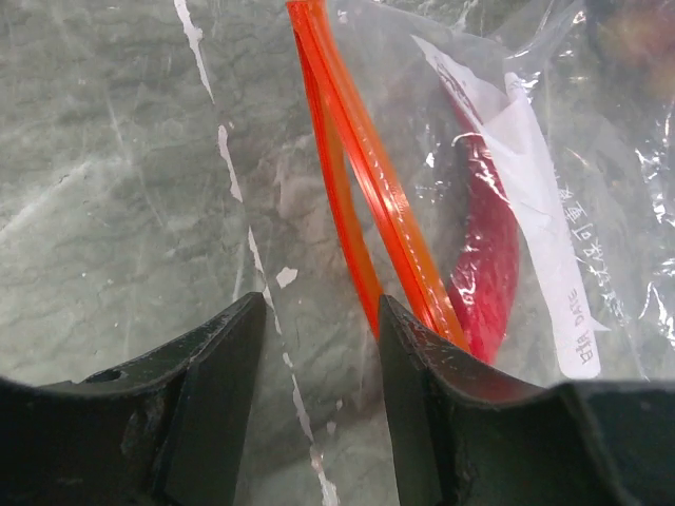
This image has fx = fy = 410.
Between the spot at column 591, row 273 and the spot at column 304, row 351, the one more in the foreground is the spot at column 304, row 351.
As far as I can tell, the spot at column 249, row 170 is 16.1 cm from the camera.
Relative to the spot at column 102, row 295, the spot at column 253, row 144 is further back by 2.7 cm.
